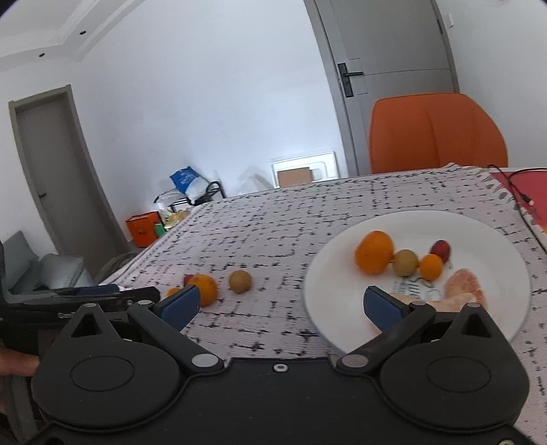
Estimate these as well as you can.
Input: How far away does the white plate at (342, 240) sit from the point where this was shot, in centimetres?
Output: 26.6
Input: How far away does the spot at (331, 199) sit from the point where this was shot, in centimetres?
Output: 45.0
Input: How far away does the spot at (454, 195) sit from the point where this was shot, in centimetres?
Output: 33.8
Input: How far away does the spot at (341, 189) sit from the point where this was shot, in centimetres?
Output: 48.5
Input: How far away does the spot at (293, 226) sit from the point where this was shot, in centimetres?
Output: 39.0
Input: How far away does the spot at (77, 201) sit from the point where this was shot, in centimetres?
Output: 198.3
